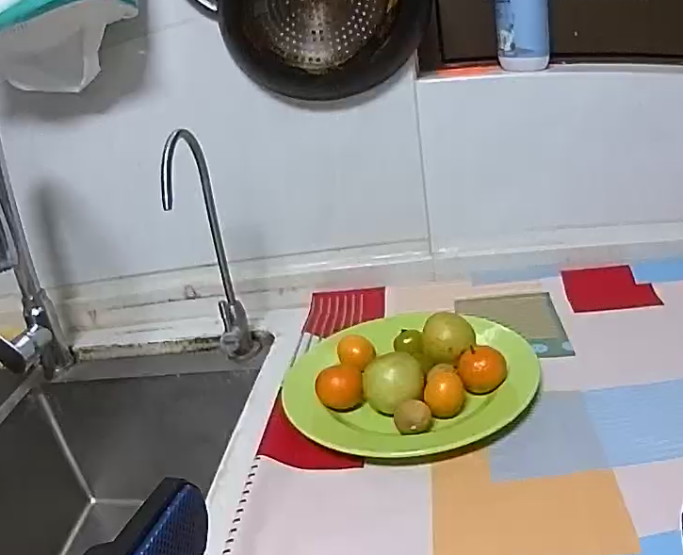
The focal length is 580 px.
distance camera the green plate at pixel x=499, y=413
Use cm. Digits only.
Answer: 42.1
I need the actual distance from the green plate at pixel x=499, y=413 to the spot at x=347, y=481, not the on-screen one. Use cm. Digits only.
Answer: 12.8
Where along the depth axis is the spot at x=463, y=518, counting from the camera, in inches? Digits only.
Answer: 13.6
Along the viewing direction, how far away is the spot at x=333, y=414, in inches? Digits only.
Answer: 18.6
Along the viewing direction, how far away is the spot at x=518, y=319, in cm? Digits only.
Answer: 58.3
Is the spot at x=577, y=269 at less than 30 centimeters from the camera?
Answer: No
